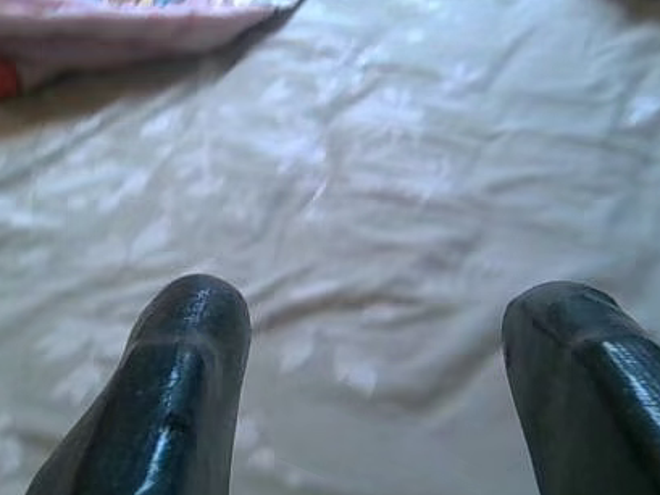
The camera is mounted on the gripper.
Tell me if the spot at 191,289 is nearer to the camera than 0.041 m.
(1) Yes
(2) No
(2) No
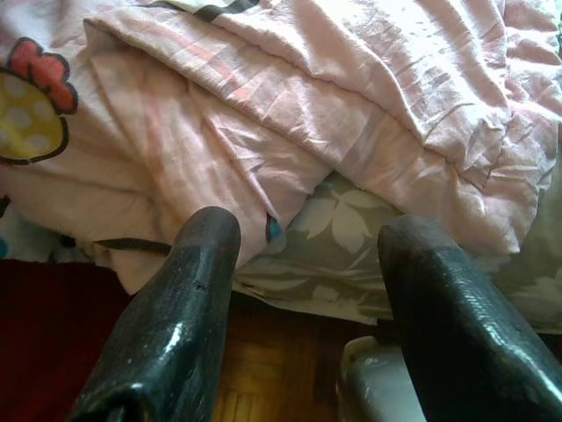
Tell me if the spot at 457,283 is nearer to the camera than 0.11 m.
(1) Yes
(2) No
(1) Yes
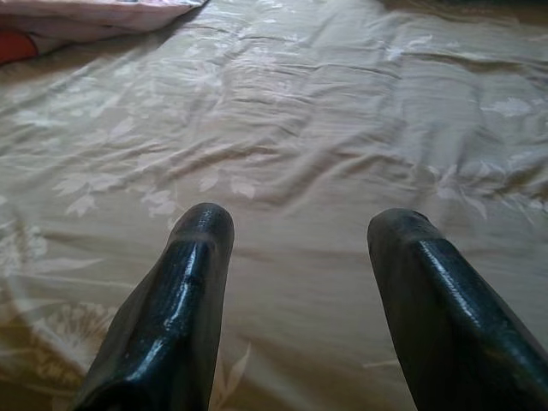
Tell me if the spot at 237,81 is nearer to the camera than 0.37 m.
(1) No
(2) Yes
(1) No
